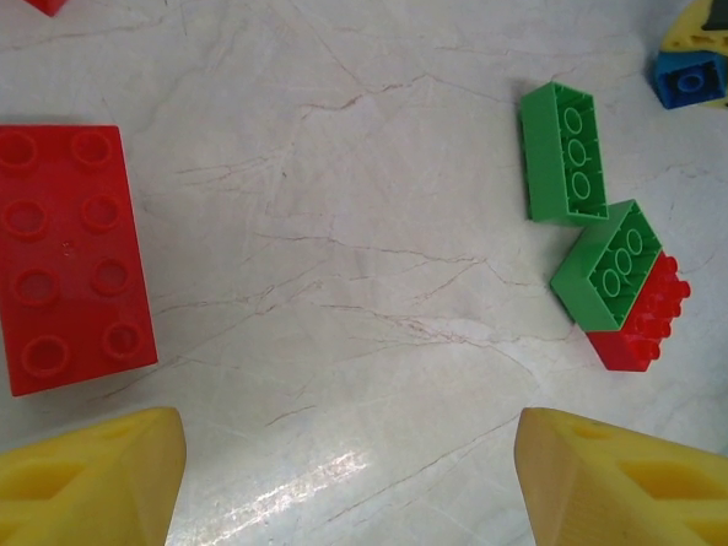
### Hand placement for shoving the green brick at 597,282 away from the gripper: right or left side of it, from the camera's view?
Left

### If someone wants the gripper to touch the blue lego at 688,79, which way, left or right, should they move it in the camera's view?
Right

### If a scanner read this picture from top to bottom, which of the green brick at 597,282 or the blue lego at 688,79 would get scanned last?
The green brick

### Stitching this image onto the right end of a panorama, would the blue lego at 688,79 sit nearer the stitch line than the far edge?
No

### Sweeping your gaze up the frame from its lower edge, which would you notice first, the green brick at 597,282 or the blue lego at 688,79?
The green brick

